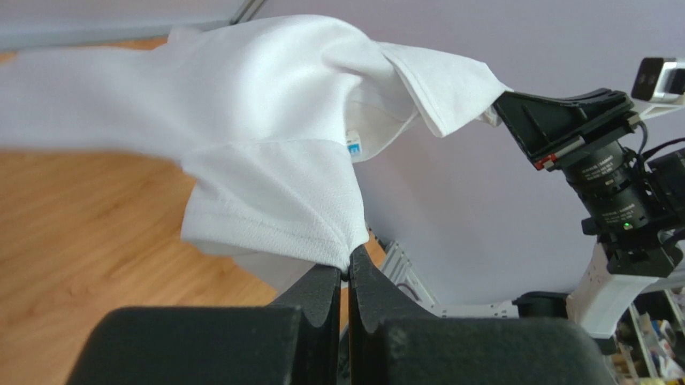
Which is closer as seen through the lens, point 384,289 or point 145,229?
point 384,289

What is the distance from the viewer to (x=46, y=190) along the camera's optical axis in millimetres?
460

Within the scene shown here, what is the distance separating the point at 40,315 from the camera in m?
0.410

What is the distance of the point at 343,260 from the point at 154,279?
51.0 cm

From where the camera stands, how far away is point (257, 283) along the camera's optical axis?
63.8cm

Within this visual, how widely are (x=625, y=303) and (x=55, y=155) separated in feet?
2.662

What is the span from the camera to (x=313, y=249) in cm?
11.2

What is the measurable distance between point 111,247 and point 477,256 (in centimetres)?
81.3

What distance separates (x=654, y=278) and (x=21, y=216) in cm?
77.1

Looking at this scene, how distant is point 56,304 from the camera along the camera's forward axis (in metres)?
0.424

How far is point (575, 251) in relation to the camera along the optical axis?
0.802 meters

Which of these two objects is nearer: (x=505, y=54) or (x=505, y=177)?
(x=505, y=54)

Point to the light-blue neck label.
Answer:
[352, 147]

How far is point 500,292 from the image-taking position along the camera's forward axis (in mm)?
953

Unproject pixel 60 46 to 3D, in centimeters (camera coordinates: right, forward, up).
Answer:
(-45.5, 54.6, 23.8)

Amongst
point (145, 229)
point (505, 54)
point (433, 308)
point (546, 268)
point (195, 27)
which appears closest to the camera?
point (145, 229)

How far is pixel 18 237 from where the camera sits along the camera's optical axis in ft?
1.388

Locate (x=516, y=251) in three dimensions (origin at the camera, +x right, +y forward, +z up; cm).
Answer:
(42.2, 86.5, -13.9)
